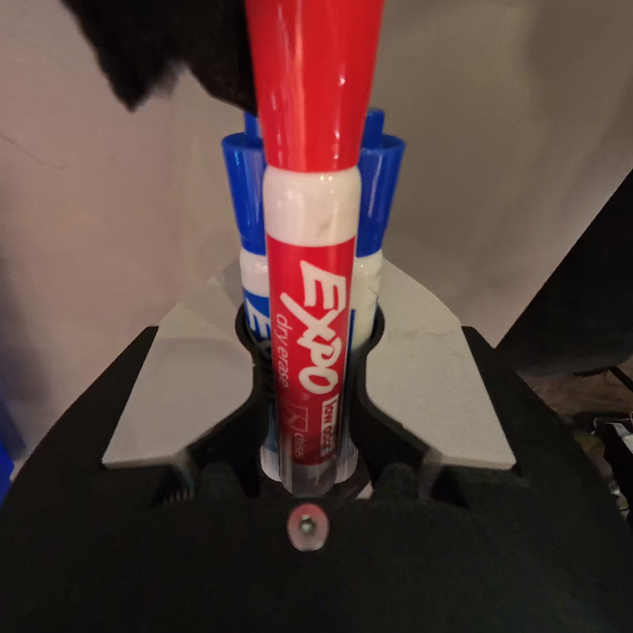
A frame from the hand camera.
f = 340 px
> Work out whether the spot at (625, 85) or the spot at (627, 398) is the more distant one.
the spot at (627, 398)
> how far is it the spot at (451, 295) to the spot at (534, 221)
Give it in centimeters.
6.0cm
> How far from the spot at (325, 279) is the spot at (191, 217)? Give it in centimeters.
13.0cm
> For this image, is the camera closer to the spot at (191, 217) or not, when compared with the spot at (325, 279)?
no
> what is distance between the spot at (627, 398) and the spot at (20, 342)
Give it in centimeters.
214.2cm
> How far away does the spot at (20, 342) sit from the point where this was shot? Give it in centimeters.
20.1cm
